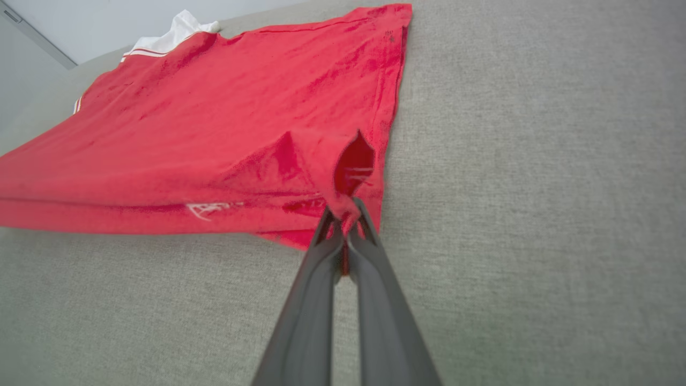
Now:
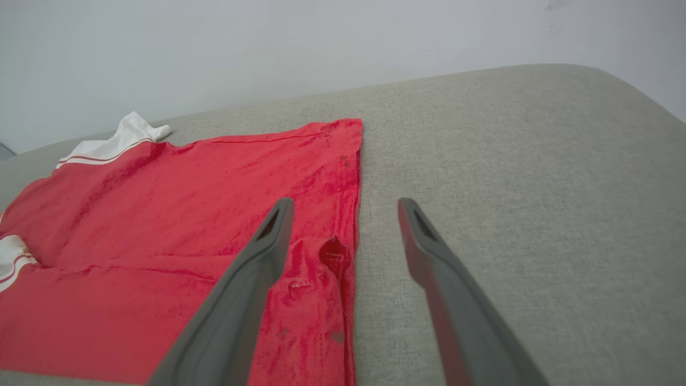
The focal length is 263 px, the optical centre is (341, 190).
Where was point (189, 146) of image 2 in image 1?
[238, 37]
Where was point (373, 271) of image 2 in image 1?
[408, 137]
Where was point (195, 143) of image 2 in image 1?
[243, 34]
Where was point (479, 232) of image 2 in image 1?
[524, 109]
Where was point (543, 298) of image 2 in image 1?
[580, 168]
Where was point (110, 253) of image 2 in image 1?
[171, 122]
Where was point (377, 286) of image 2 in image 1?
[410, 149]
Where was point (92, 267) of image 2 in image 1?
[157, 132]
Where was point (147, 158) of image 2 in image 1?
[200, 47]
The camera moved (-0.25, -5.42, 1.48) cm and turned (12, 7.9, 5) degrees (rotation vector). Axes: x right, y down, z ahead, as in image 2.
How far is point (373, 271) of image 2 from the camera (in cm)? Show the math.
Same point in image 1: (408, 137)
Lens distortion: small
Corrected for the turn = (408, 137) rotated by (-12, -7.9, -5) degrees = (367, 190)
Disparity in y = 190 − 271 = -81 px
Pixels from centre = 190 − 190 = 0 px
Depth = (focal length × move down − pixels from centre × move ahead) ÷ disparity = (263 × (-5.42) − 0 × 1.48) ÷ (-81) = (-1425.46 − 0) ÷ (-81) = -1425.46 ÷ (-81) = 17.6 cm
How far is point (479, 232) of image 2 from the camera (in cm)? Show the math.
Same point in image 1: (524, 109)
Lens distortion: small
Corrected for the turn = (524, 109) rotated by (-12, -7.9, -5) degrees = (464, 158)
Disparity in y = 158 − 232 = -74 px
Pixels from centre = 158 − 190 = -32 px
Depth = (focal length × move down − pixels from centre × move ahead) ÷ disparity = (263 × (-5.42) − (-32) × 1.48) ÷ (-74) = (-1425.46 − (-47.36)) ÷ (-74) = -1378.1 ÷ (-74) = 18.6 cm
